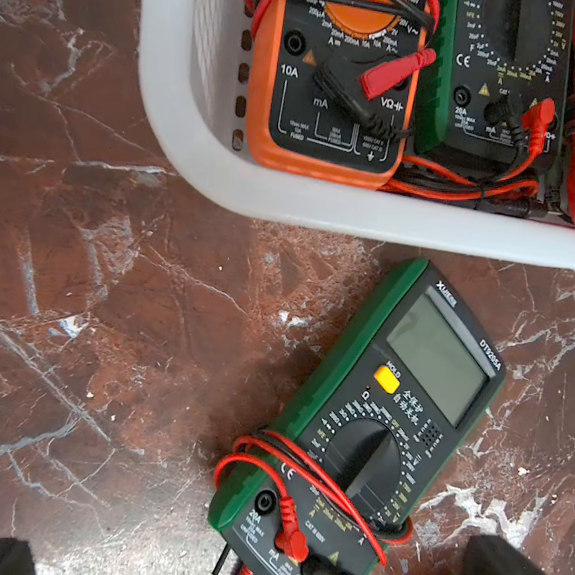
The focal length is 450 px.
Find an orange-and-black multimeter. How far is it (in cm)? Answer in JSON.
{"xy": [344, 10], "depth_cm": 19.6}
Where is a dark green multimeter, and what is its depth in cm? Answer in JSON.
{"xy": [389, 406], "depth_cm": 22.4}
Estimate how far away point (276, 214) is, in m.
0.13
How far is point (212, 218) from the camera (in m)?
0.23
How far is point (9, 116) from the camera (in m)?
0.21
